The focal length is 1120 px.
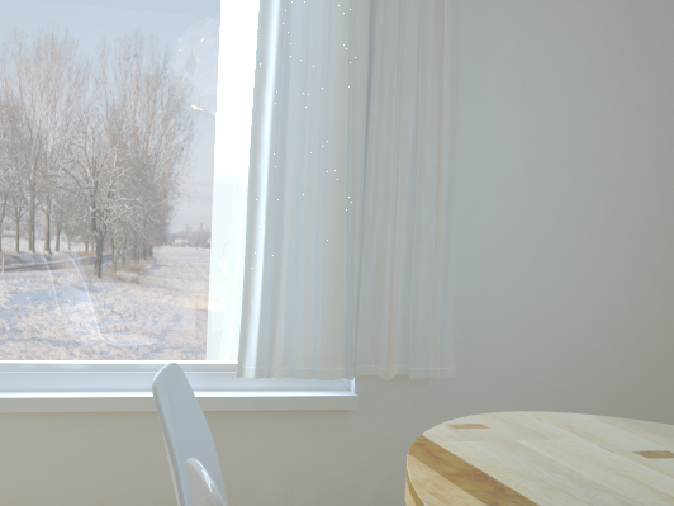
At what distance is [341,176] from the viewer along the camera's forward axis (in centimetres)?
381

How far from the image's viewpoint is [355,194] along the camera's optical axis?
384 centimetres

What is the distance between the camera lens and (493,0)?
406 cm

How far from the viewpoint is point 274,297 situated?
3.82 metres

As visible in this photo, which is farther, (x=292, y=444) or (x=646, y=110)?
(x=646, y=110)

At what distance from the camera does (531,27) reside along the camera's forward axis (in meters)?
4.11

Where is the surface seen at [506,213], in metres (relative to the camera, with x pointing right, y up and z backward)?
(0.62, 0.14, -4.13)

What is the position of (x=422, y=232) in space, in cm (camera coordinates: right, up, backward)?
(30, 7, -396)

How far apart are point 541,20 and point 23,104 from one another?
1873 millimetres

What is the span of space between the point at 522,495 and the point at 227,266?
206 cm

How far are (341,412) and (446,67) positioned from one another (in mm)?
1273

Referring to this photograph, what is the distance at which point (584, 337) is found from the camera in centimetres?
426

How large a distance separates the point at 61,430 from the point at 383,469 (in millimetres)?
1152

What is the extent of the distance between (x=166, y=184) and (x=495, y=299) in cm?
128

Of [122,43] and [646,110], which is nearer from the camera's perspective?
[122,43]

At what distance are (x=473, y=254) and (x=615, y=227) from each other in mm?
590

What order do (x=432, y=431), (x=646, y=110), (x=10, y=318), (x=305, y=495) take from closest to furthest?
(x=432, y=431), (x=10, y=318), (x=305, y=495), (x=646, y=110)

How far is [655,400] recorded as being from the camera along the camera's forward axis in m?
4.37

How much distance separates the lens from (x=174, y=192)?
152 inches

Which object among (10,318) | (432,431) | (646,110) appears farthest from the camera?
(646,110)

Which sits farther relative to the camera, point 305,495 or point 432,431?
point 305,495

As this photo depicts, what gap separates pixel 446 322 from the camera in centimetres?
400

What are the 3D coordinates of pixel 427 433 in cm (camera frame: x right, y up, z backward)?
(20, -40, -252)
